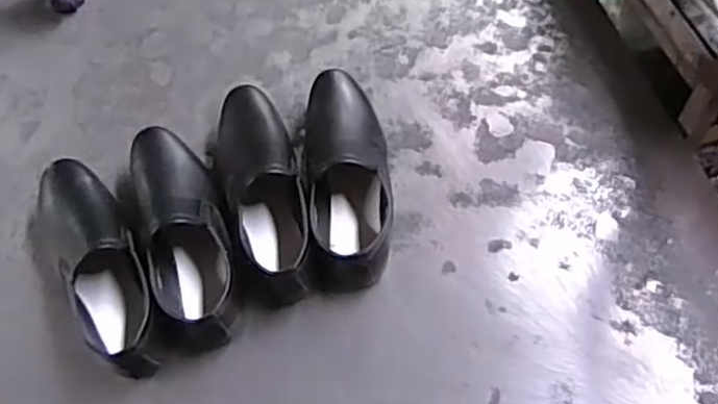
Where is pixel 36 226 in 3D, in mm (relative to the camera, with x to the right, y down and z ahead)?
(-396, 30, 846)

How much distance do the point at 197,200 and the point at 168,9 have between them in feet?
1.221

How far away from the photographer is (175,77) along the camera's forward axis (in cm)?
96.3

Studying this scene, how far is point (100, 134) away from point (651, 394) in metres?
0.746

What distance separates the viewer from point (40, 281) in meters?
0.814

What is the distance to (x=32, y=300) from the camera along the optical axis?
807mm

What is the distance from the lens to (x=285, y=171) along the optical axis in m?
0.790

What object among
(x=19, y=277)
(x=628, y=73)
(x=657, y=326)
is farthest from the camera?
(x=628, y=73)

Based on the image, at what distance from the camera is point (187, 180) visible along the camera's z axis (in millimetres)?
827

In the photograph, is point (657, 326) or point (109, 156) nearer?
point (657, 326)

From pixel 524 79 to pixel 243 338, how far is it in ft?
1.651

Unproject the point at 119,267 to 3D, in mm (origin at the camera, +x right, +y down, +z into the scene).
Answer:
(-282, 77, 807)

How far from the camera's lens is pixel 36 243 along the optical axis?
838 millimetres

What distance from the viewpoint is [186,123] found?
0.919 metres

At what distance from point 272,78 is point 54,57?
1.057ft

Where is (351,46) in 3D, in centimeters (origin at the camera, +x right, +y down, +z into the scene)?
(-1.0, -22.1, 97.2)

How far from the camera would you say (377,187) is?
0.833 meters

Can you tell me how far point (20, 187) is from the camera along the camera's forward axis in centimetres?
88.9

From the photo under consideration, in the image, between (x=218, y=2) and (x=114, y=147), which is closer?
(x=114, y=147)

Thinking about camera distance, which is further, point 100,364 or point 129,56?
point 129,56

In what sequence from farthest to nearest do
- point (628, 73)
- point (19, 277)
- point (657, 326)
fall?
point (628, 73) → point (19, 277) → point (657, 326)

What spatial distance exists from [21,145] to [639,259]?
2.637ft

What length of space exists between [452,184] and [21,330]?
537 mm
